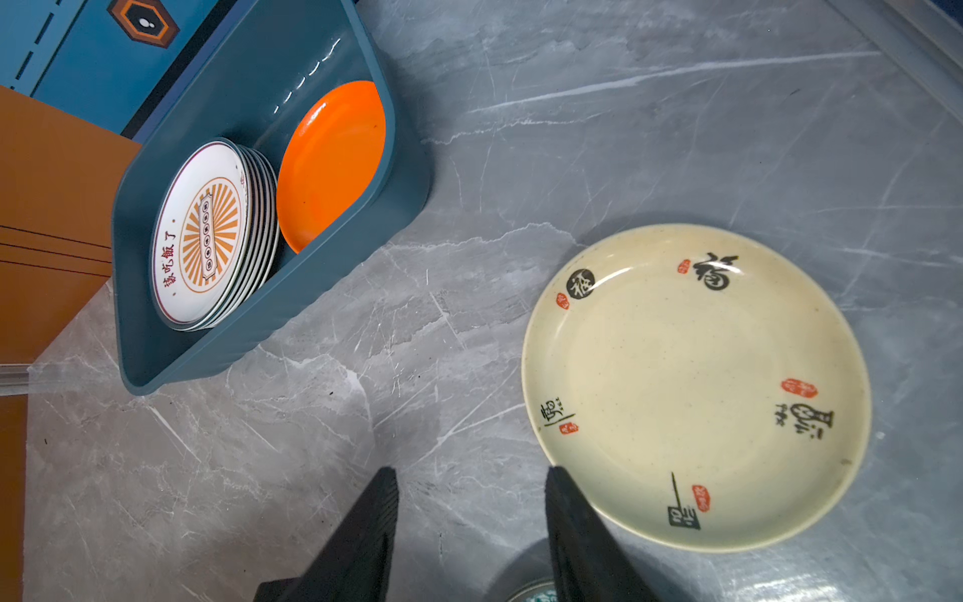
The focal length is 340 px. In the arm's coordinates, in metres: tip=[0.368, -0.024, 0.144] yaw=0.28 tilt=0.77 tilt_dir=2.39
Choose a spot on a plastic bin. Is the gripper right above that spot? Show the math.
Plastic bin: at (296, 48)
Spot straight below the gripper: (557, 415)
Gap right in the image: about -0.229 m
Gap up in the image: about 0.309 m
Image right, in the arm's axes = (cos(yaw), sin(yaw)) = (cos(0.28), sin(0.28)) = (0.961, 0.276)
Image up, in the arm's axes = (-sin(yaw), cos(yaw)) = (-0.276, 0.961)
Move = gap right * image right + gap up * image up = -0.229 * (0.961, 0.276) + 0.309 * (-0.276, 0.961) = (-0.305, 0.234) m
Target = tip + move = (0.368, -0.024) + (-0.305, 0.234) = (0.063, 0.210) m
Distance to move = sqrt((-0.305)^2 + 0.234^2) = 0.384 m
Lined up (within 0.02 m)? 0.384 >= 0.02, so no
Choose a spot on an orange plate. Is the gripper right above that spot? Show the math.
Orange plate: at (336, 147)
Spot straight below the gripper: (557, 415)
Gap right in the image: about -0.189 m
Gap up in the image: about 0.211 m
Image right, in the arm's axes = (cos(yaw), sin(yaw)) = (cos(0.28), sin(0.28)) = (0.961, 0.276)
Image up, in the arm's axes = (-sin(yaw), cos(yaw)) = (-0.276, 0.961)
Move = gap right * image right + gap up * image up = -0.189 * (0.961, 0.276) + 0.211 * (-0.276, 0.961) = (-0.240, 0.151) m
Target = tip + move = (0.368, -0.024) + (-0.240, 0.151) = (0.128, 0.127) m
Distance to move = sqrt((-0.240)^2 + 0.151^2) = 0.284 m
Lined up (within 0.02 m)? 0.284 >= 0.02, so no
